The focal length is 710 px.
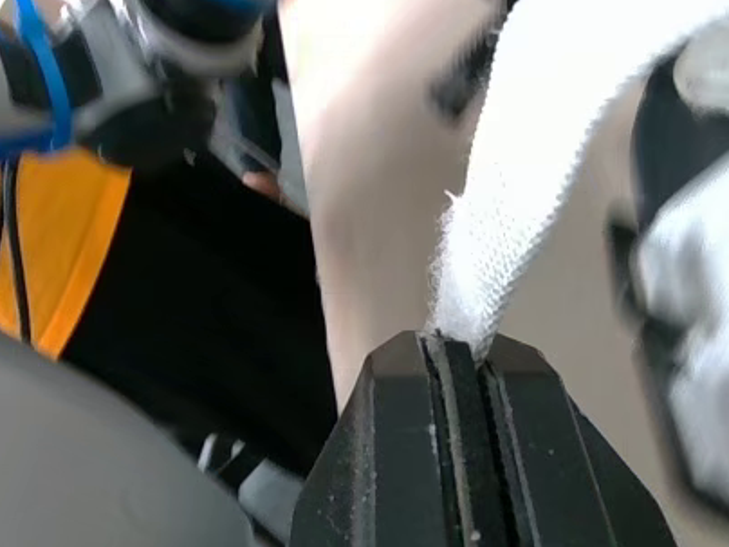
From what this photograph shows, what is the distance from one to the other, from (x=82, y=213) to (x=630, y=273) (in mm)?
594

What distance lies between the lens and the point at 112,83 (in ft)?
1.016

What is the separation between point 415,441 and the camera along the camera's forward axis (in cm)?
6.5

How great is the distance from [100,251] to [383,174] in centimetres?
44.2

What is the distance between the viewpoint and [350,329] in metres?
0.281

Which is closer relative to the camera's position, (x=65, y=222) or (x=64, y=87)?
(x=64, y=87)

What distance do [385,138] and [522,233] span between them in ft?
0.850

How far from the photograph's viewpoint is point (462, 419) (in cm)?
6.8

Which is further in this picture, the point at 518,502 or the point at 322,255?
the point at 322,255

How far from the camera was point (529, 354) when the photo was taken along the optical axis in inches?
3.11

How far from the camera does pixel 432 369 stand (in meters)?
0.075

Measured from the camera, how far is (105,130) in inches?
12.40

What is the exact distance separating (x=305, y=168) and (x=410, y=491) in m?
0.320

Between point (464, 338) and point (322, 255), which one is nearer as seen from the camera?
point (464, 338)

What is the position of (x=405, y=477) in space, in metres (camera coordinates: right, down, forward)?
(0.004, 0.018, 0.061)

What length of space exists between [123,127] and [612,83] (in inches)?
11.30

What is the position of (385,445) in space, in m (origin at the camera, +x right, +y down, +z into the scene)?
(0.002, 0.016, 0.064)

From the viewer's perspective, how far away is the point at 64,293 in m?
0.662

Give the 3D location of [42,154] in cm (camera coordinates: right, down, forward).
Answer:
(-14.4, -5.3, 32.3)

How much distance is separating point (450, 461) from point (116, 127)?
289 mm

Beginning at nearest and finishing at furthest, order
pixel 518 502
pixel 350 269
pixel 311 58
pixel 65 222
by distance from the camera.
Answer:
pixel 518 502 < pixel 350 269 < pixel 311 58 < pixel 65 222

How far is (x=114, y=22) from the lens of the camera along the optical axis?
30.5cm

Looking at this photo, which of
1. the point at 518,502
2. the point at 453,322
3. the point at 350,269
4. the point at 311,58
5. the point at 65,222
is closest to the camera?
the point at 518,502
